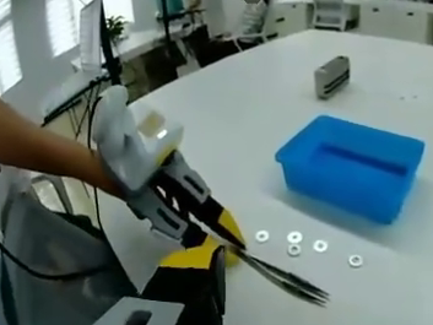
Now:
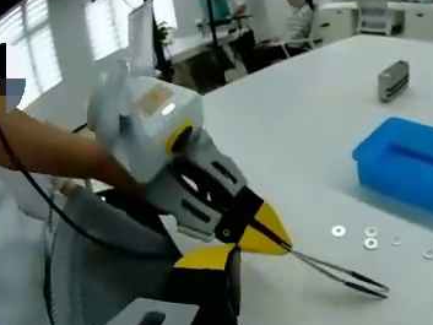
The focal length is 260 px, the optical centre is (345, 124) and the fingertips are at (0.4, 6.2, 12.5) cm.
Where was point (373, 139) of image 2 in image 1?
[300, 139]
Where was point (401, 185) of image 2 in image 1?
[326, 189]
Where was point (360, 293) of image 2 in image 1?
[300, 299]
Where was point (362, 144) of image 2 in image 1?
[286, 145]
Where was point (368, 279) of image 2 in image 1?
[307, 284]
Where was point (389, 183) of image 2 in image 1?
[316, 186]
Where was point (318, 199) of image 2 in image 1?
[244, 203]
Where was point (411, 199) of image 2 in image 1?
[338, 202]
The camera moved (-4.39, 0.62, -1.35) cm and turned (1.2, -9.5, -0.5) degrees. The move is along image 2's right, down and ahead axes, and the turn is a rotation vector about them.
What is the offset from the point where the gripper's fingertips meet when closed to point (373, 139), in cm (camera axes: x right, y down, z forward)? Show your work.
In image 1: (300, 139)
Lens distortion: small
With the camera's turn undone = (300, 139) rotated by (-1.2, 9.5, 0.5) degrees = (343, 144)
Parallax in x = 343 - 373 = -30 px
Pixels from centre = 343 - 345 = -2 px
Depth = (focal length × move right - pixels from centre × move ahead) / parallax = (260 × (-4.39) - (-2) × (-1.35)) / (-30) = (-1141.4 - 2.7) / (-30) = -1144.1 / (-30) = 38.1 cm
Right of the camera = (x - centre x) × depth / focal length = (373 - 345) × 38.1 / 260 = 4.1 cm
Down from the camera = (y - centre y) × depth / focal length = (139 - 124) × 38.1 / 260 = 2.2 cm
From the fingertips = (right, down, depth) - fingertips = (4.1, 2.2, 38.1) - (0.4, 6.2, 12.5) = (3.7, -4.0, 25.6) cm
Between the fingers? no
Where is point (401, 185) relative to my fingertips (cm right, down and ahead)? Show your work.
In image 1: (326, 189)
Lens distortion: too large to triangulate
Depth by eye ≈ 31.6 cm
Right of the camera ≈ 7.1 cm
Down from the camera ≈ 7.7 cm
From the fingertips = (right, down, depth) - fingertips = (7.1, 7.7, 31.6) - (0.4, 6.2, 12.5) = (6.7, 1.5, 19.1) cm
Between the fingers? no
